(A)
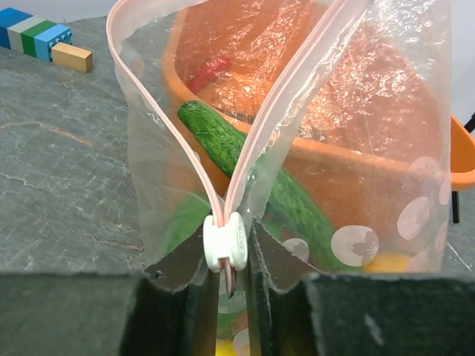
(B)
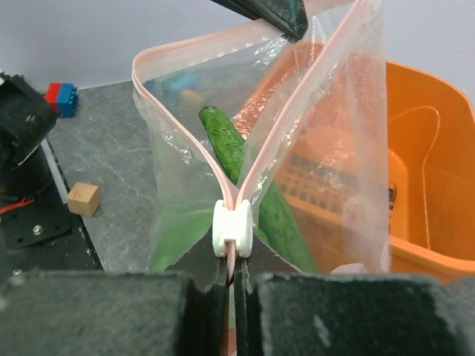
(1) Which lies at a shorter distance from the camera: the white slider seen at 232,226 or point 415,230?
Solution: Looks like the white slider seen at 232,226.
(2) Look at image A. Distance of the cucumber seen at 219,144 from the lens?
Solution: About 16.4 centimetres from the camera.
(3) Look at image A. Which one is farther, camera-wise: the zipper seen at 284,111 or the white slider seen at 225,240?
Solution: My answer is the zipper.
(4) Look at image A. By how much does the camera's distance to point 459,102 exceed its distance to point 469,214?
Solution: 13.7 centimetres, approximately.
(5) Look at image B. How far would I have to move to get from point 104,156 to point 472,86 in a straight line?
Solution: ~71.1 centimetres
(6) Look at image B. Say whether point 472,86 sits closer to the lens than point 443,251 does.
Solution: no
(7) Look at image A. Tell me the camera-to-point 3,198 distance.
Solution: That's 30.0 centimetres.
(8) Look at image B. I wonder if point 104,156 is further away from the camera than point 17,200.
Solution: yes
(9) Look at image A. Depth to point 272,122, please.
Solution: I'd estimate 12.4 centimetres.
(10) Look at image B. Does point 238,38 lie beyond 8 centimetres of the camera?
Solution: yes
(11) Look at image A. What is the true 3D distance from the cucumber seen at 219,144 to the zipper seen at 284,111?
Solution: My estimate is 4.8 centimetres.
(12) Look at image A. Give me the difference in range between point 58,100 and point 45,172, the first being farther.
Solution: It's 8.4 centimetres deeper.
